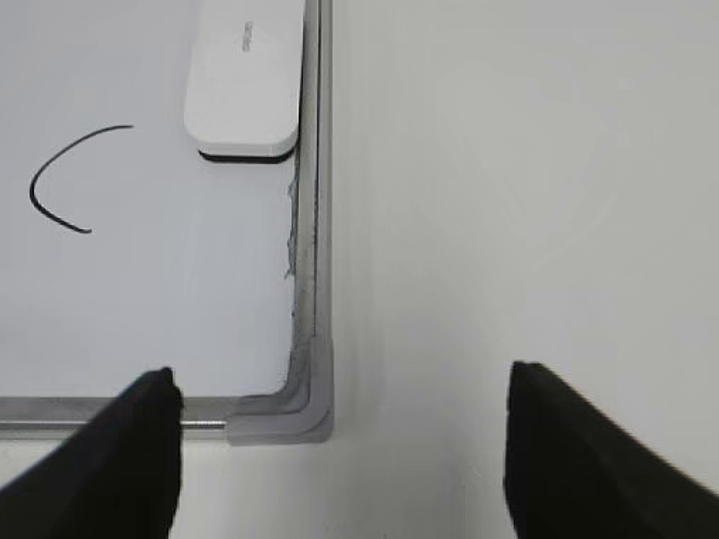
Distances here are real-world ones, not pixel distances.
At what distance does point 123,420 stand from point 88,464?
0.011 m

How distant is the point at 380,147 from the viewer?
16.08 inches

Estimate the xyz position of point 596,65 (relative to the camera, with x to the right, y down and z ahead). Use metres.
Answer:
(0.150, -0.129, 0.444)

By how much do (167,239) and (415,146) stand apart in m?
0.152

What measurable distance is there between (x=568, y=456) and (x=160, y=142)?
0.354m

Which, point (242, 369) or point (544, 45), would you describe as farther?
point (544, 45)

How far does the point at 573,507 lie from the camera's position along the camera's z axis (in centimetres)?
9.0

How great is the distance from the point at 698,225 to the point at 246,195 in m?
0.247

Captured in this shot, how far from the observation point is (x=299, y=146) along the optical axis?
1.291 ft

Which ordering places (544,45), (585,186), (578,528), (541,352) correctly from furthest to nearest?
(544,45) > (585,186) > (541,352) > (578,528)

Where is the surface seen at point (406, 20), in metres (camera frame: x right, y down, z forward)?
(0.031, -0.165, 0.462)

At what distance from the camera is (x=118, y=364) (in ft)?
1.095

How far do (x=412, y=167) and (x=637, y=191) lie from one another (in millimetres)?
127

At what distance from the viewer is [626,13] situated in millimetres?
468

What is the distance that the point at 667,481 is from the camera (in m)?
0.083

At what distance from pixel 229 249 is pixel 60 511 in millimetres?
294

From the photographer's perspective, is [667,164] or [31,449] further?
[667,164]

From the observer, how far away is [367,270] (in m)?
0.367

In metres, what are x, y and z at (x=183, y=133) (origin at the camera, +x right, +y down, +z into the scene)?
(-0.103, -0.079, 0.404)

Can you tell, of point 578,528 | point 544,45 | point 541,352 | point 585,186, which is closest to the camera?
point 578,528

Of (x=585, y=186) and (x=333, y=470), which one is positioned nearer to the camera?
(x=333, y=470)

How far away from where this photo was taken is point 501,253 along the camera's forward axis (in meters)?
0.374

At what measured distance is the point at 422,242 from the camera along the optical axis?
0.376 m
